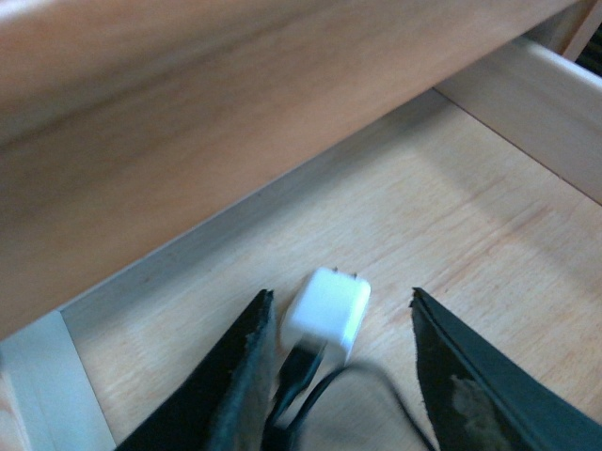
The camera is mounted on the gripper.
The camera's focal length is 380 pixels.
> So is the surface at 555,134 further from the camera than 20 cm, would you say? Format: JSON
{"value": true}
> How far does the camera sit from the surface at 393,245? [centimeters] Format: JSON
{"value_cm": 25.9}
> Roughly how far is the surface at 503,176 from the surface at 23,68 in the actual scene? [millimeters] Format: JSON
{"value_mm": 298}
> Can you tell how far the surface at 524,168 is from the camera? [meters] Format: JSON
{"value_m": 0.287}
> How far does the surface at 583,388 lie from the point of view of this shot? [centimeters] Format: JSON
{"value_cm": 20.8}
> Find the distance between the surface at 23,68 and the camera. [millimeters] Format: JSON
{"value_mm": 68}
